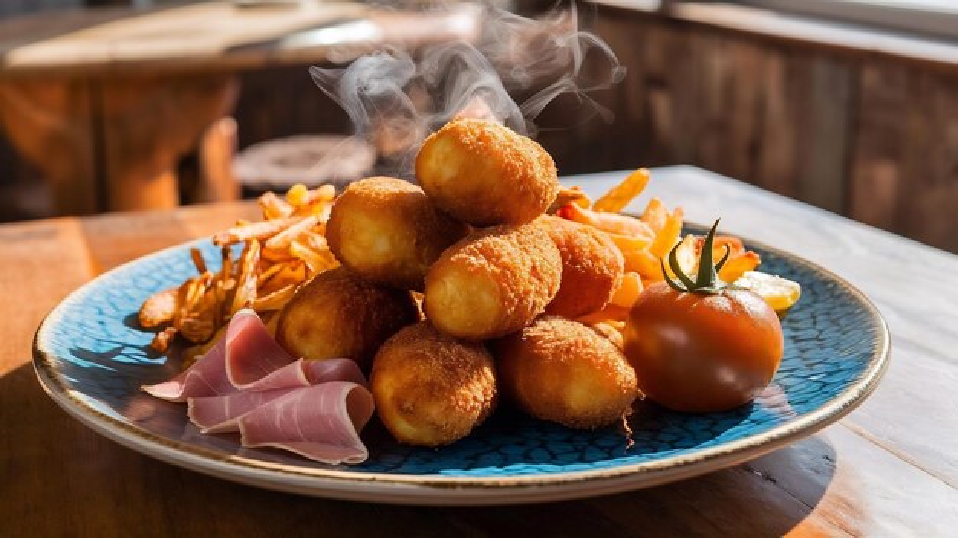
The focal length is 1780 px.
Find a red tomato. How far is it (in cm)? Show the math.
Location: (703, 347)
Edge pixels: (625, 343), (781, 352)
Span in pixels = √((781 - 625)² + (352 - 343)²) = 156 px
Physical span ≈ 5.2 cm
Distance from the camera = focal length × physical span / span in pixels = 1780 × 5.2 / 156 = 59.3 cm
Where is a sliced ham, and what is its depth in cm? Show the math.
Location: (274, 395)
Edge pixels: (146, 385), (366, 422)
Span in pixels = √((366 - 146)² + (422 - 385)²) = 223 px
Physical span ≈ 7.3 cm
Distance from the camera = focal length × physical span / span in pixels = 1780 × 7.3 / 223 = 58.3 cm
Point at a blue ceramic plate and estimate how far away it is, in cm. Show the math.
Location: (499, 448)
Edge pixels: (40, 381), (848, 411)
Span in pixels = √((848 - 40)² + (411 - 381)²) = 809 px
Physical span ≈ 26.2 cm
Distance from the camera = focal length × physical span / span in pixels = 1780 × 26.2 / 809 = 57.6 cm
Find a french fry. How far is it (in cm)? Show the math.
Location: (605, 220)
Edge pixels: (559, 210), (654, 234)
Span in pixels = √((654 - 559)² + (234 - 210)²) = 98 px
Physical span ≈ 3.8 cm
Distance from the camera = focal length × physical span / span in pixels = 1780 × 3.8 / 98 = 69.0 cm
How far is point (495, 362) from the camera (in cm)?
59.2
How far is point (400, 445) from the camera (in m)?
0.570
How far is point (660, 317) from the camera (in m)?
0.595
